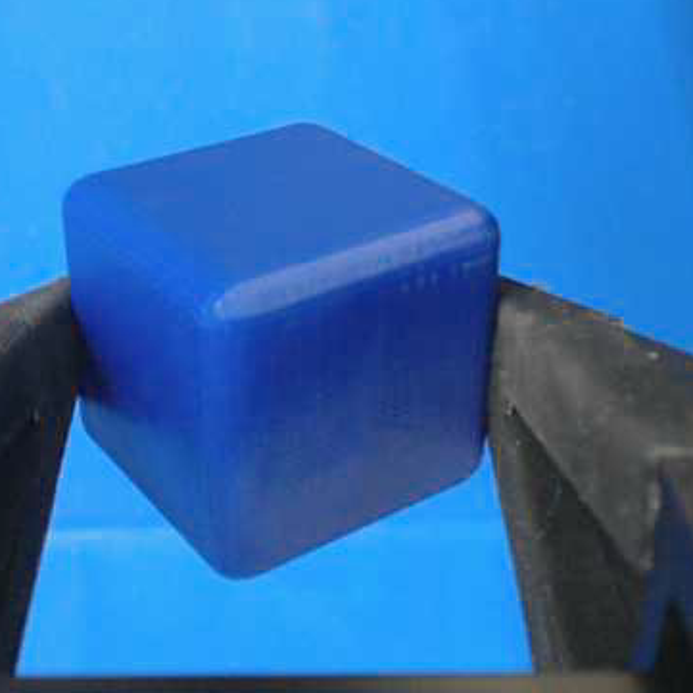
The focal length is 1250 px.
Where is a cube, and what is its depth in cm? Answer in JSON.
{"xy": [283, 340], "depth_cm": 11.9}
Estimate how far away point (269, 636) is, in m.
0.371
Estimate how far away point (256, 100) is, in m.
0.432
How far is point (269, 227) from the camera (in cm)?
12.8
